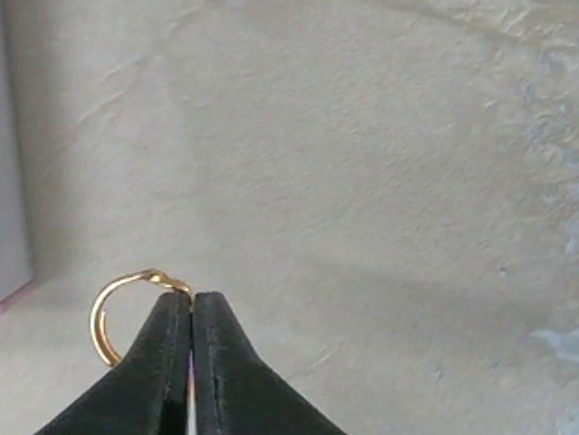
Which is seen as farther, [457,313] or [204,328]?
[457,313]

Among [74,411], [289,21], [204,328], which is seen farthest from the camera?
[289,21]

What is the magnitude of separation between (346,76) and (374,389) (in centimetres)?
8.3

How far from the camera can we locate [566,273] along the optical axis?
0.22 metres

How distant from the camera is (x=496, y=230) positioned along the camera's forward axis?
0.22 m

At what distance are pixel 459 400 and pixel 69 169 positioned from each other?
122 millimetres

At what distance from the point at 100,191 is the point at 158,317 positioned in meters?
0.10

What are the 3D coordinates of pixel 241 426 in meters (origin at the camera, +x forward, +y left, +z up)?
(0.083, 0.005, -0.022)

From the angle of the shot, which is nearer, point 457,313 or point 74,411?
point 74,411

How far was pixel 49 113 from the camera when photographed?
0.697ft

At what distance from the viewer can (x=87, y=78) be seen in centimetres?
21.1

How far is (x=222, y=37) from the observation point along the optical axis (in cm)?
21.1

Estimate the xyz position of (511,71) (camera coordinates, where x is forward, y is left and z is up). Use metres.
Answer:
(0.212, -0.055, 0.037)

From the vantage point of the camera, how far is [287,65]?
0.21 meters

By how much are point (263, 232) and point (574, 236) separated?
80 millimetres

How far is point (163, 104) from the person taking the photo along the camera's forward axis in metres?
0.21

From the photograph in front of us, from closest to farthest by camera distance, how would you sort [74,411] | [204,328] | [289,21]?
[74,411]
[204,328]
[289,21]

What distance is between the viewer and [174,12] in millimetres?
210

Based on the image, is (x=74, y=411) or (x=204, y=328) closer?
(x=74, y=411)

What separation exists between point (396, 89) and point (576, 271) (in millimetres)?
66

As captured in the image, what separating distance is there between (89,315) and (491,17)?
131 mm

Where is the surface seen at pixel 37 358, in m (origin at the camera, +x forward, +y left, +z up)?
(0.219, 0.071, -0.039)

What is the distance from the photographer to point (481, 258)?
8.52 inches
